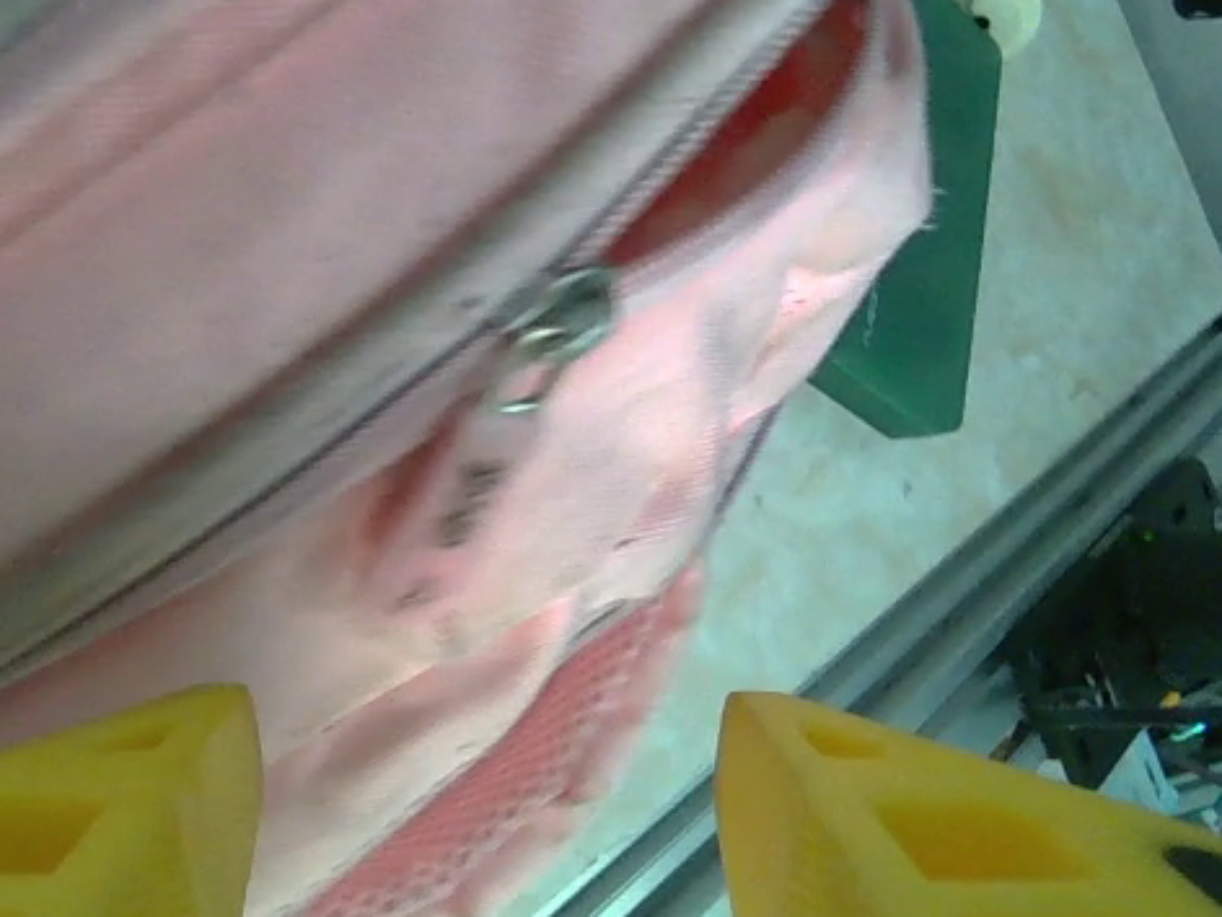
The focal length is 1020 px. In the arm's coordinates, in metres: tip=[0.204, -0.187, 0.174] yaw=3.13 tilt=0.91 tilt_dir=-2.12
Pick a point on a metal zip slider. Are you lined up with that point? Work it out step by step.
Metal zip slider: pixel (550, 322)
Going straight down, the gripper lands at: (354, 727)
Offset right in the image ≈ -0.001 m
Offset up in the image ≈ 0.036 m
Image right, in the arm's axes = (cos(yaw), sin(yaw)) = (cos(3.13), sin(3.13)) = (-1.000, 0.012)
Image up, in the arm's axes = (-sin(yaw), cos(yaw)) = (-0.012, -1.000)
Move = offset right × image right + offset up × image up = -0.001 × (-1.000, 0.012) + 0.036 × (-0.012, -1.000) = (0.001, -0.036) m
New position = tip + move = (0.204, -0.187) + (0.001, -0.036) = (0.205, -0.223) m
Distance to move = √(0.001² + (-0.036)²) = 0.036 m
Lined up (within 0.02 m)? 0.036 ≥ 0.02, so no
